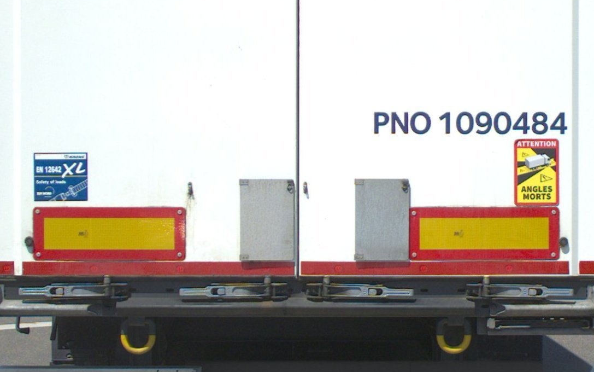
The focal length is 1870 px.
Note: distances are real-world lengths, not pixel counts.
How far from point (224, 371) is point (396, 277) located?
3217mm

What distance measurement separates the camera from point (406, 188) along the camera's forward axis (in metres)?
7.33

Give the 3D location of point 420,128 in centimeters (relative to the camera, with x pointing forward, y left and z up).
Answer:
(724, -48, 22)

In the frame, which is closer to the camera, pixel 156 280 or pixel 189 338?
pixel 156 280

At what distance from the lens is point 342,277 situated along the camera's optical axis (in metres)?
6.96

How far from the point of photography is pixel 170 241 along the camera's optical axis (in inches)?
274

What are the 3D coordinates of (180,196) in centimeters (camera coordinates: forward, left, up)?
(742, 46, -4)

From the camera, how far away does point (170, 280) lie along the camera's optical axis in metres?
6.97

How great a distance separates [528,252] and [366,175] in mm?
762

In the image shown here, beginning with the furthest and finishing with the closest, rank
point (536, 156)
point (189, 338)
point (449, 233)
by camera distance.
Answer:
point (189, 338)
point (536, 156)
point (449, 233)

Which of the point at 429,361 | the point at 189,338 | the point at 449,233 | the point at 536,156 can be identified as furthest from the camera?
the point at 429,361

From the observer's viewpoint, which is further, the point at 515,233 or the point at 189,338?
the point at 189,338

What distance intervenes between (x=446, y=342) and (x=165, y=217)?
6.83 ft

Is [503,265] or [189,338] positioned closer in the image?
[503,265]

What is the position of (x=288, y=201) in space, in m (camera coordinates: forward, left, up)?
(7.24, 0.03, -0.06)

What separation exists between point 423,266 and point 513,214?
468 millimetres

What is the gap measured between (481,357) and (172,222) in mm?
2859

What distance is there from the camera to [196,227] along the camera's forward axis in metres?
7.00

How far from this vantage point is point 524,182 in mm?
7379

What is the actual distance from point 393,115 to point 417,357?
2.66 meters

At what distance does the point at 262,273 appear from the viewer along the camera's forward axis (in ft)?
22.9

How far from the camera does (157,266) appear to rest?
22.8ft

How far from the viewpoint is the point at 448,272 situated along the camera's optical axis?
6954 millimetres
